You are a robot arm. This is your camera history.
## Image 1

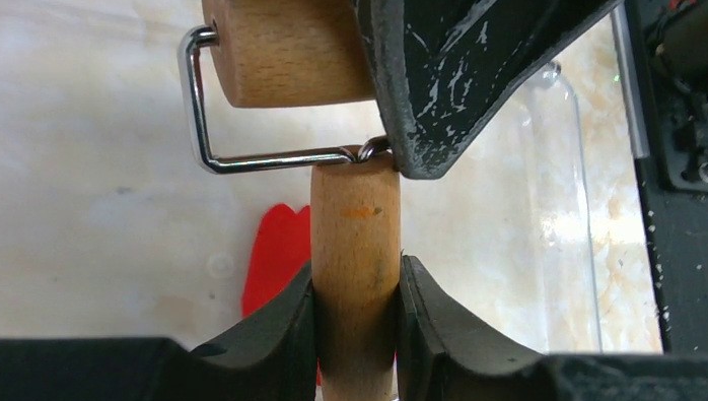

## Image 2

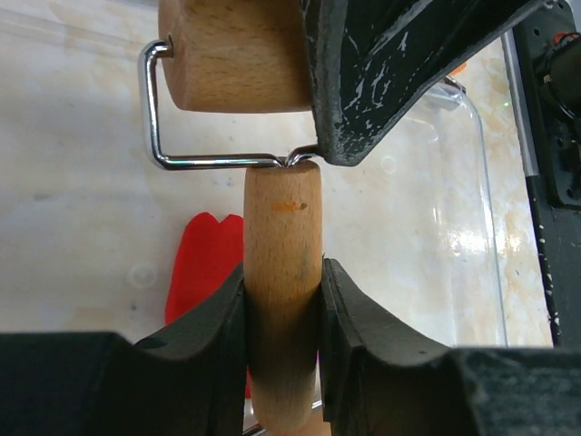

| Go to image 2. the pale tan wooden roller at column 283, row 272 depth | 4.2 inches |
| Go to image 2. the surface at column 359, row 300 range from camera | 4.2 inches |
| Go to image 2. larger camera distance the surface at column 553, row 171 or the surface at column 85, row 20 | the surface at column 553, row 171 |
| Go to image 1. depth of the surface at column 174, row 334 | 7.3 inches |
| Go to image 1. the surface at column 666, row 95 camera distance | 12.0 inches |
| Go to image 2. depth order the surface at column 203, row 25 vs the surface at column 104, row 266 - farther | the surface at column 104, row 266 |
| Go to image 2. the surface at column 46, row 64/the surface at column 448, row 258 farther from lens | the surface at column 448, row 258 |
